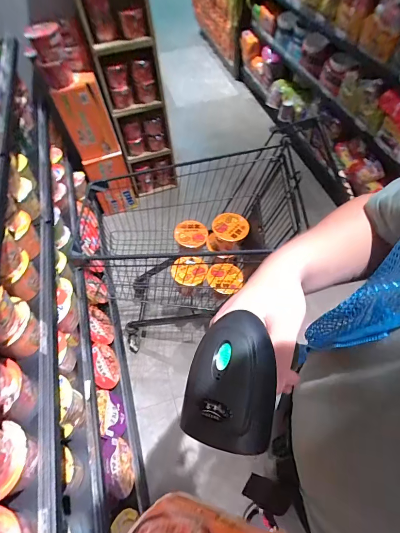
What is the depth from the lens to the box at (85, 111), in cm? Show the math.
Edge pixels: (73, 74), (102, 157)
Real size across the view ≈ 43.4 cm
Size in pixels = √((102 - 73)² + (157 - 74)²) = 88 px
Focal length ≈ 310 px
Distance = focal length × real size / size in pixels = 310 × 43.4 / 88 = 152.9 cm
